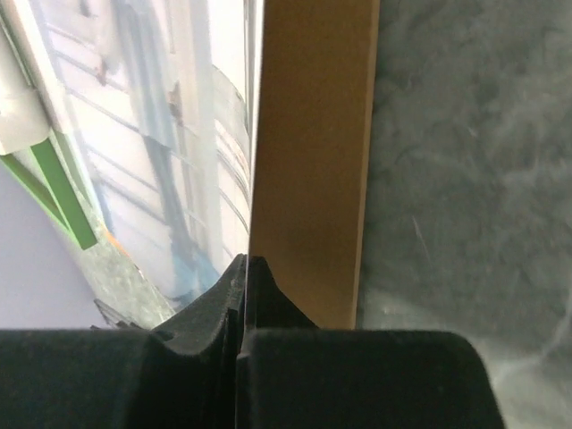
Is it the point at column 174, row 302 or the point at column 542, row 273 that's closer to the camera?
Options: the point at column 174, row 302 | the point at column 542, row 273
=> the point at column 542, row 273
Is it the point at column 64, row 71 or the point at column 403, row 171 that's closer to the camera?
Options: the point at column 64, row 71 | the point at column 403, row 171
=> the point at column 403, row 171
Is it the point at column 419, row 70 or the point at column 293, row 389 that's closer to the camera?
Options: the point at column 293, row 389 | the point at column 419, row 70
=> the point at column 293, row 389
